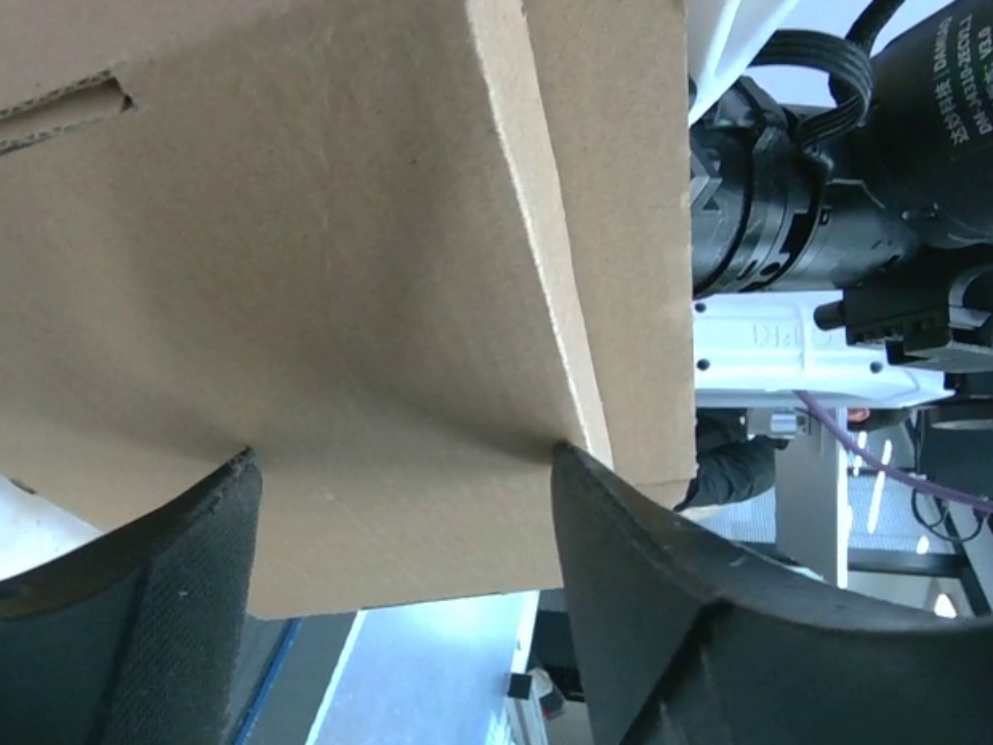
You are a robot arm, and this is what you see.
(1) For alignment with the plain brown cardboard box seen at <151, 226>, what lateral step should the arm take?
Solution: Should be 37 millimetres left.
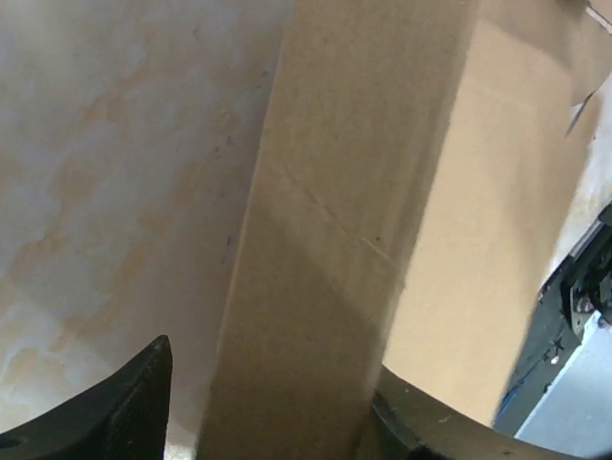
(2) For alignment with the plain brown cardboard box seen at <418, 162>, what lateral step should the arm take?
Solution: Should be 27 millimetres right.
